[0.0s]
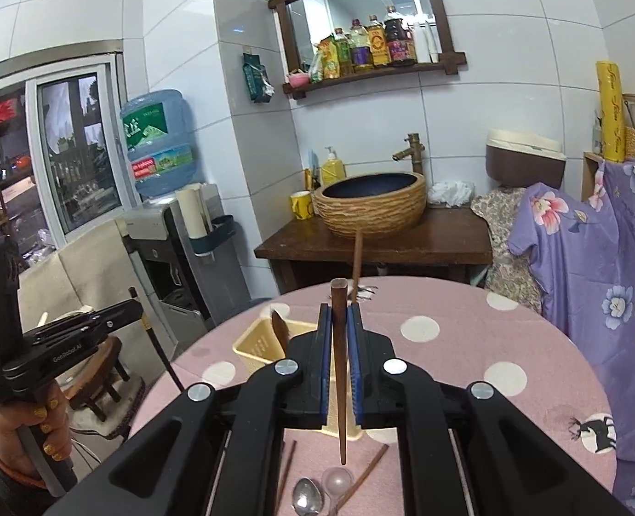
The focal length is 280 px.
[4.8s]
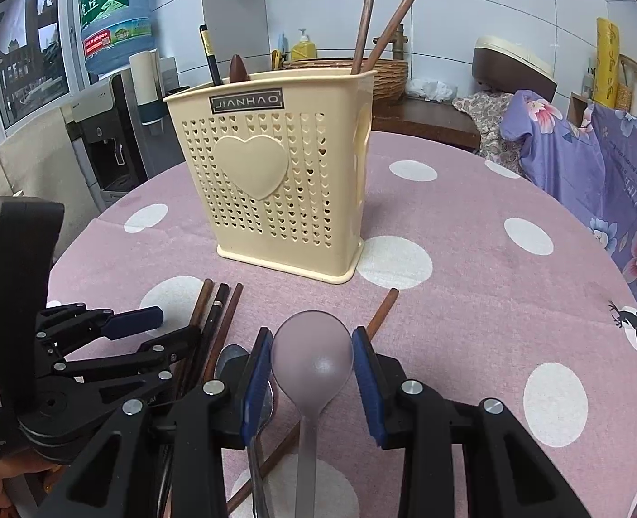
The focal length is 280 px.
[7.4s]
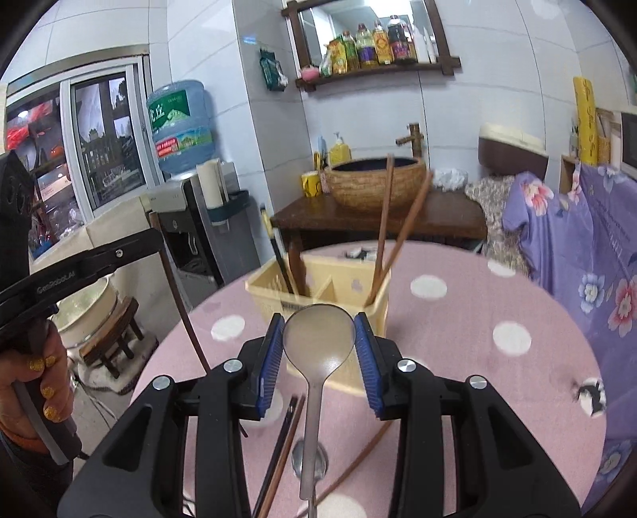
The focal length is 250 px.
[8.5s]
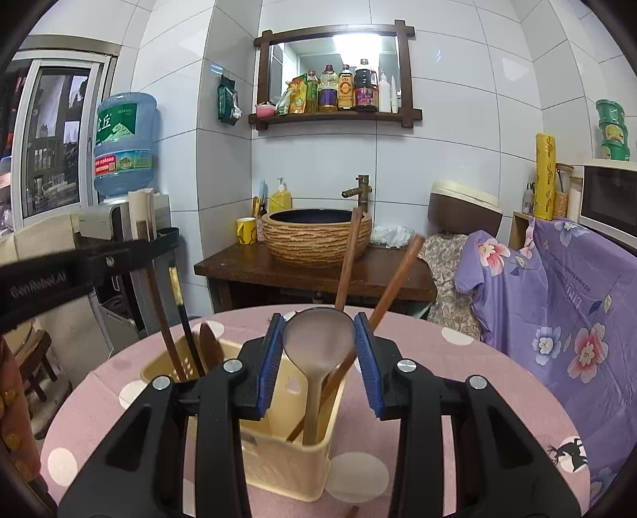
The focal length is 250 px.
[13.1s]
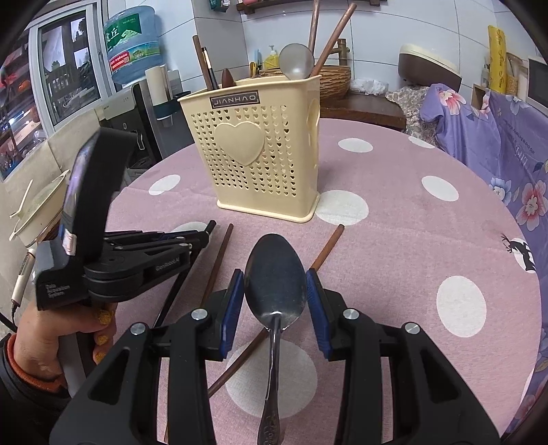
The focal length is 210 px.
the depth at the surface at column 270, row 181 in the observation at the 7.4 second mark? 956 mm
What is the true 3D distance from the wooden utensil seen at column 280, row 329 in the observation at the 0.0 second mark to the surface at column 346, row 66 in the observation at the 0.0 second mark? 1014 mm
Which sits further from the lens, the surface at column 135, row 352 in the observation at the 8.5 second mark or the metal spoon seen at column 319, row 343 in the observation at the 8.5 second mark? the surface at column 135, row 352 in the observation at the 8.5 second mark
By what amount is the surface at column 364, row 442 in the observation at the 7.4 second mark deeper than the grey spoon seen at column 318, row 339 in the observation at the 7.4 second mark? 97 mm
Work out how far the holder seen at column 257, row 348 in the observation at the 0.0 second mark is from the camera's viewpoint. 349 mm
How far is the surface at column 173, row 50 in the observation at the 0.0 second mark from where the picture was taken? 819 mm
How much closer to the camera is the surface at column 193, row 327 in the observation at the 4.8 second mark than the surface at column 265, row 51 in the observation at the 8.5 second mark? 694 mm
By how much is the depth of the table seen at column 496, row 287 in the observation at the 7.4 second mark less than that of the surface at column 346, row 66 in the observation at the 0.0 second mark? 536 mm
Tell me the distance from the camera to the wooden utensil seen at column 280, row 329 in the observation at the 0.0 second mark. 343 mm
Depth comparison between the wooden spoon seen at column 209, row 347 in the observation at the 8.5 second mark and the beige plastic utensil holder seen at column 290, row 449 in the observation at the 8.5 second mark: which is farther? the wooden spoon
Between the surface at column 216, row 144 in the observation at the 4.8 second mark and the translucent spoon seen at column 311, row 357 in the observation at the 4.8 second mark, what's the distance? 148 mm
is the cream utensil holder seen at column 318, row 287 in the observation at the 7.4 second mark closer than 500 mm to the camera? yes
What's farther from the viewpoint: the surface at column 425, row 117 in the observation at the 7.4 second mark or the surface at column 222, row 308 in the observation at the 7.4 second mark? the surface at column 425, row 117 in the observation at the 7.4 second mark
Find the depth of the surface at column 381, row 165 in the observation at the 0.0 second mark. 1128 mm
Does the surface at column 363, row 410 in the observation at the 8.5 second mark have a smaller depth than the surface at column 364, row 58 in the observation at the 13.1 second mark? yes
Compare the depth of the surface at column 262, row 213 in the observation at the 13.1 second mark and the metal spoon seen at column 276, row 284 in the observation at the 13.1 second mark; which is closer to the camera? the metal spoon seen at column 276, row 284 in the observation at the 13.1 second mark
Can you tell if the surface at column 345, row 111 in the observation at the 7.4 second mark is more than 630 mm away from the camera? yes
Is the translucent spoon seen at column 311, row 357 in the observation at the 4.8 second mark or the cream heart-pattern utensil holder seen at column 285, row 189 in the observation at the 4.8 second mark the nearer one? the translucent spoon
